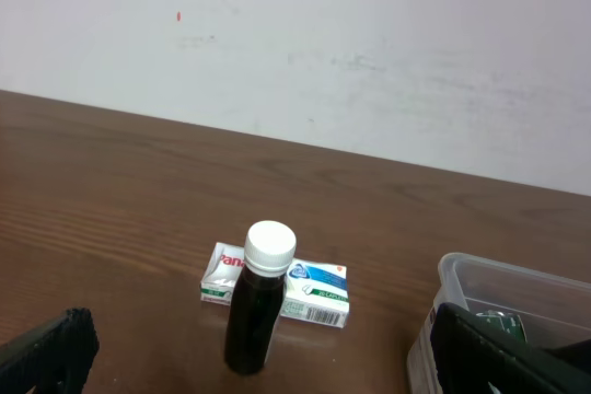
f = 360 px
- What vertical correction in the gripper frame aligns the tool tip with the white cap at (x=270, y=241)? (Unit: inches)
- 1.7 inches down
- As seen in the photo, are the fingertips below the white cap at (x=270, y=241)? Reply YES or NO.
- YES
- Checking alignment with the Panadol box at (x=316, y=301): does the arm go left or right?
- right
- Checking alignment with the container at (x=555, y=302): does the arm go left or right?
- right
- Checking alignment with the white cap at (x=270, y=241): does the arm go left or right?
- right
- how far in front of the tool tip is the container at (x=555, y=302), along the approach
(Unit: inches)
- about 4.5 inches
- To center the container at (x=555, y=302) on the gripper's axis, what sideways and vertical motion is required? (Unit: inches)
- 8.1 inches right; 3.8 inches down
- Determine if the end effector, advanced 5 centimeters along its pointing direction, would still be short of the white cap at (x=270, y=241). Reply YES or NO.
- YES
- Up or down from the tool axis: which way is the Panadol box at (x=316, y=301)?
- down
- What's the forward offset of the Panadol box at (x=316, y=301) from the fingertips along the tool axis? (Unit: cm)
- about 14.6 centimeters
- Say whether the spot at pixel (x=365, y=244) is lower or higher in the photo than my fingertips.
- higher
